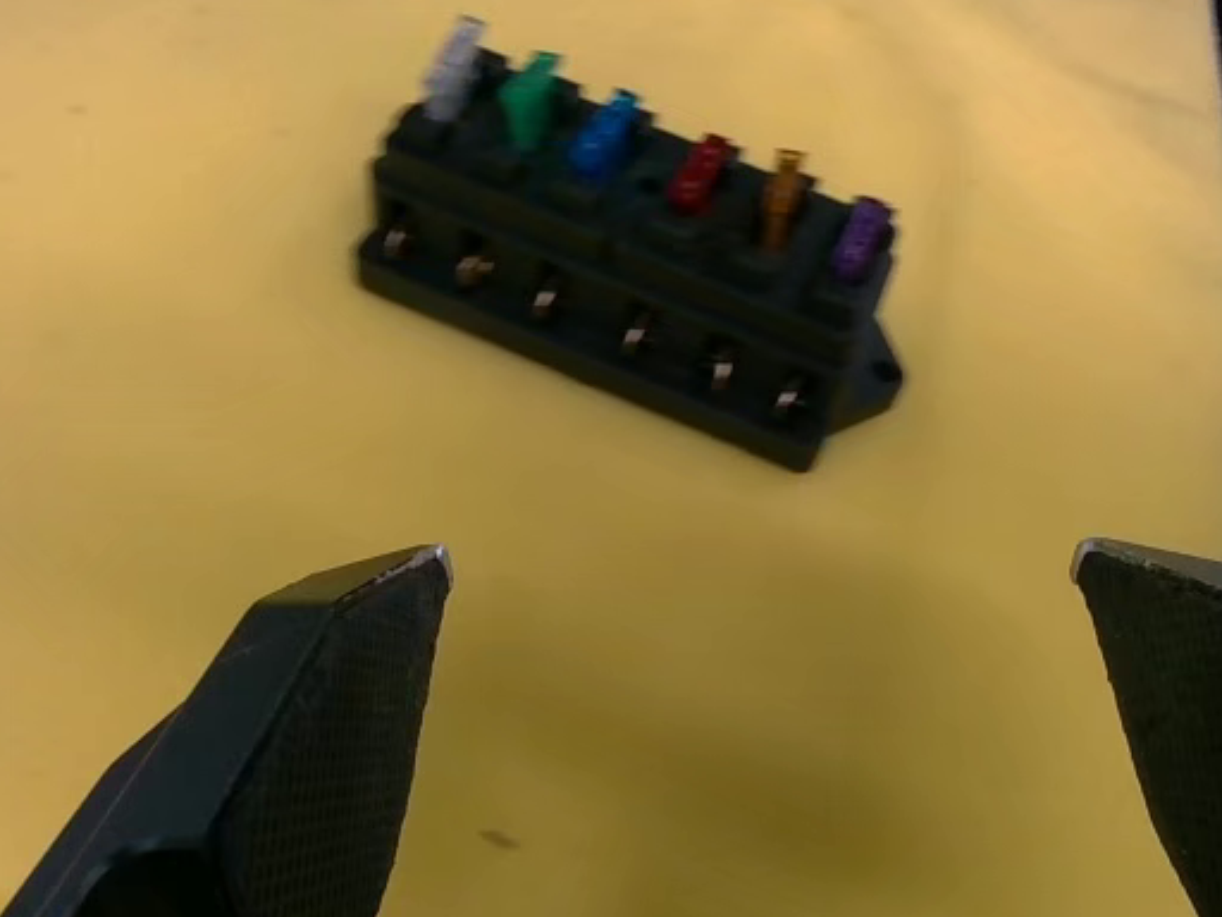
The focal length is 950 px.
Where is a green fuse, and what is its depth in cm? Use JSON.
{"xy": [526, 91], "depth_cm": 16.2}
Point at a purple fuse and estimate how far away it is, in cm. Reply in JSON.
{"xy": [867, 232], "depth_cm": 16.2}
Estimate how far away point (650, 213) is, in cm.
16.0
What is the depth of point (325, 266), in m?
0.179
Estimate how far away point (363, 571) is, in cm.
8.8
